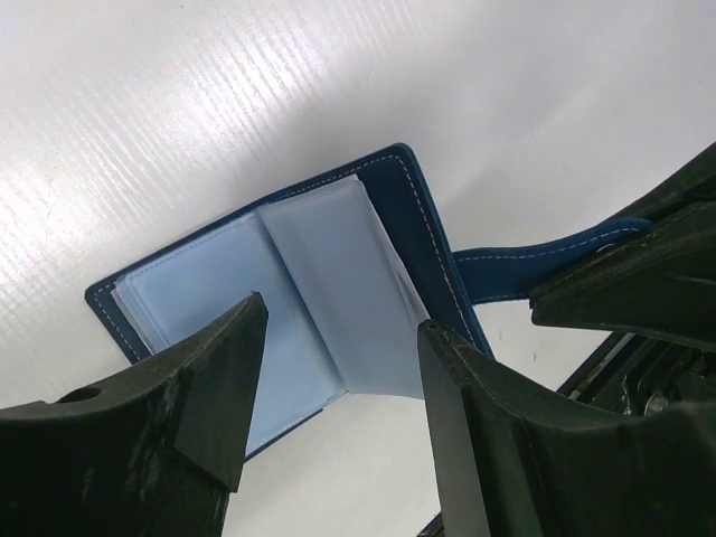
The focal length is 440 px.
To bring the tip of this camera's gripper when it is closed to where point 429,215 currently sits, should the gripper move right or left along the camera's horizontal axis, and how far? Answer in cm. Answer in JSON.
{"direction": "right", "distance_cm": 2.8}

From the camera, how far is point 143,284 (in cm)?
17.3

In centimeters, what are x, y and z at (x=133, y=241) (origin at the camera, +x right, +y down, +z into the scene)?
(-9.1, -1.3, 17.5)

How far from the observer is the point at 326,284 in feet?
0.566

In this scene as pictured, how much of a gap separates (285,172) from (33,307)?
112 millimetres

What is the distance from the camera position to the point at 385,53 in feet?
0.693

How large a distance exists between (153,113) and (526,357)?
24.8 cm

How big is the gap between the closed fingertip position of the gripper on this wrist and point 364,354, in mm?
36

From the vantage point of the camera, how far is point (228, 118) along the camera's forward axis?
185 mm

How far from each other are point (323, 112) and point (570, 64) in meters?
0.167

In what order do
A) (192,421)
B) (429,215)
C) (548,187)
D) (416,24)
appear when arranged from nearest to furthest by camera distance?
(192,421) < (429,215) < (416,24) < (548,187)

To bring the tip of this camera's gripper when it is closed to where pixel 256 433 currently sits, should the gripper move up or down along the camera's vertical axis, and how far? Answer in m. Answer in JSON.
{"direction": "down", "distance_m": 0.053}

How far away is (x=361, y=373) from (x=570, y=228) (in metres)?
0.181

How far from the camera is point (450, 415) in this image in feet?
0.339

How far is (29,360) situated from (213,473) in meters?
0.114

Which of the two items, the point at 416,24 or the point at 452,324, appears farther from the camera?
the point at 416,24

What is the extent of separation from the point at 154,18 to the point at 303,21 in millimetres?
61

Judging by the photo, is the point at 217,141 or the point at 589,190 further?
the point at 589,190

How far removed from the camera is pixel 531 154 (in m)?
0.261

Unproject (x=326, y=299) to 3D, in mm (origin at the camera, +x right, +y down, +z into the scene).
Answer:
(-14, 10, 177)

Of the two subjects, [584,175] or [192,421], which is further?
[584,175]

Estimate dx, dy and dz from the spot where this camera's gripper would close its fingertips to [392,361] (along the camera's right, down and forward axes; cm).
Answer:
(1.9, 1.6, 2.5)

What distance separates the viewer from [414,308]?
15.5 cm

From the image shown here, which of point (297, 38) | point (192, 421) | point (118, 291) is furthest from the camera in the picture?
point (297, 38)

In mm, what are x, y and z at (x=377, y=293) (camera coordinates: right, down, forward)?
(6, 7, 161)

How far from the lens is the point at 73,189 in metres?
0.164

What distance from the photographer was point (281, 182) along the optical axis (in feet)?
0.648
